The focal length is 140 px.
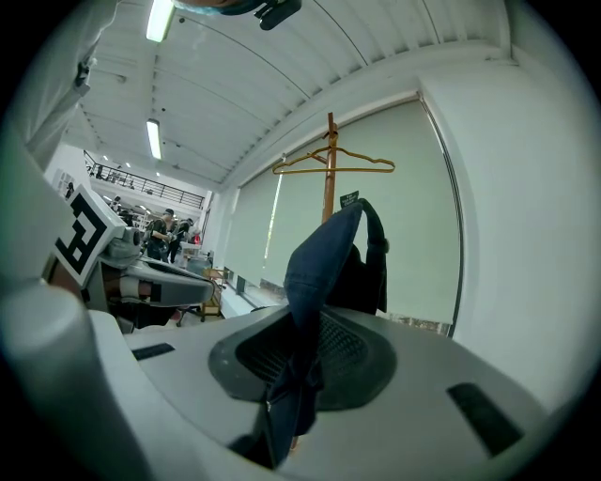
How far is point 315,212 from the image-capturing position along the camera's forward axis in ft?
4.162

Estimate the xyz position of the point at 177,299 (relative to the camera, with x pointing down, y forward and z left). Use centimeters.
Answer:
(6.5, 11.2, 13.2)

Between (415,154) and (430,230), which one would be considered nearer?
(430,230)

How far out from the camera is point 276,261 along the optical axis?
1.510 meters

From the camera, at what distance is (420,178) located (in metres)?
0.707

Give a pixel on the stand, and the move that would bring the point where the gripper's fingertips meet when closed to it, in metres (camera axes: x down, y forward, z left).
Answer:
(332, 141), offset (-0.397, 0.347, -0.113)

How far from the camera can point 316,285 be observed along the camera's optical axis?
96 mm

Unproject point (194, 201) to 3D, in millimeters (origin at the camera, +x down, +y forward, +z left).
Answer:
(-1261, 4327, 3908)

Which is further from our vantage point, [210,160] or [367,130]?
[210,160]

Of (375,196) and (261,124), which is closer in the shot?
(375,196)

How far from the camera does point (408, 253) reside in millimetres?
695

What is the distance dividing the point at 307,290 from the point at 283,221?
4.965 ft

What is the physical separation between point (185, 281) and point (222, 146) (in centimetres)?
293.9

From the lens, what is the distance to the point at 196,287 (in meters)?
0.132

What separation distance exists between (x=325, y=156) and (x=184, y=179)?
3580mm

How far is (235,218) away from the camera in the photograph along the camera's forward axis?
2.780 metres

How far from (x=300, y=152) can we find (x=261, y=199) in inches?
35.51

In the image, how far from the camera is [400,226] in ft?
2.482

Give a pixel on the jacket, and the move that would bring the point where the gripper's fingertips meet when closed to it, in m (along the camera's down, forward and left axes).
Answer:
(329, 263), offset (-0.034, -0.007, -0.025)
